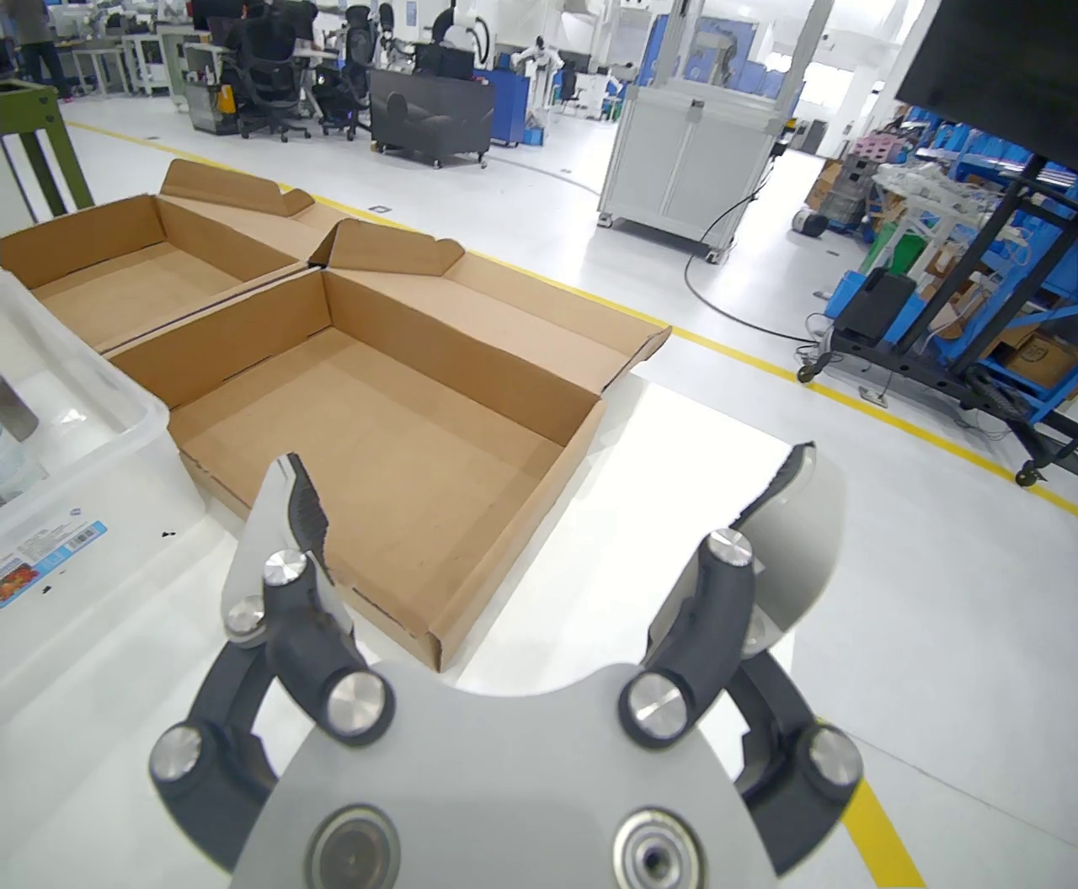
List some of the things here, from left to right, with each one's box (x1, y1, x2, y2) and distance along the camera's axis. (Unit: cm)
open cardboard box: [0, 195, 307, 354]; 47.4 cm
open cardboard box: [113, 221, 670, 669]; 39.5 cm
open cardboard box: [160, 159, 354, 265]; 63.1 cm
black office chair: [236, 16, 311, 142]; 346.3 cm
black office chair: [314, 6, 376, 141]; 379.0 cm
black rolling stand: [369, 70, 494, 168]; 315.1 cm
black monitor: [414, 44, 474, 80]; 311.9 cm
blue cabinet: [475, 69, 529, 146]; 399.2 cm
black office chair: [559, 62, 579, 106]; 567.1 cm

